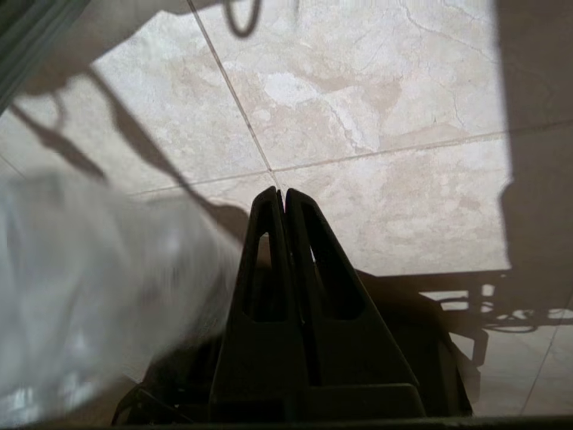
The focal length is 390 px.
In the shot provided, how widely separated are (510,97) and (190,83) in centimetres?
25.6

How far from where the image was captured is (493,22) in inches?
10.57

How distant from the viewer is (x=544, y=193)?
384 millimetres

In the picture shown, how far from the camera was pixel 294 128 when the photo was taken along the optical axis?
354 millimetres

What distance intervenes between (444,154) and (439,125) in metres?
0.034

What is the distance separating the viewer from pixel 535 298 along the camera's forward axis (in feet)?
1.737

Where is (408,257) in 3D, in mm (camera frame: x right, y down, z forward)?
(148, 52, 489)

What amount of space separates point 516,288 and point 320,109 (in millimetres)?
367

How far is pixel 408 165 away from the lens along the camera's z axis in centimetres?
37.4

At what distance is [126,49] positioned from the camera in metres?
0.309

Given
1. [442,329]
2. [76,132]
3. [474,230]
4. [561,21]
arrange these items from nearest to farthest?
[561,21] < [76,132] < [474,230] < [442,329]

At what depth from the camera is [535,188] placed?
1.245 ft

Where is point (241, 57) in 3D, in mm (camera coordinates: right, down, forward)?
(-36, -125, 305)

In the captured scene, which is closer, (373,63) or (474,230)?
(373,63)

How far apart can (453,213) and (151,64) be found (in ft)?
1.077

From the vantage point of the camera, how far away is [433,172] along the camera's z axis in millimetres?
377

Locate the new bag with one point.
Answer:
[22,269]

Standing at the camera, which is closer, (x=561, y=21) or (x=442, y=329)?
(x=561, y=21)
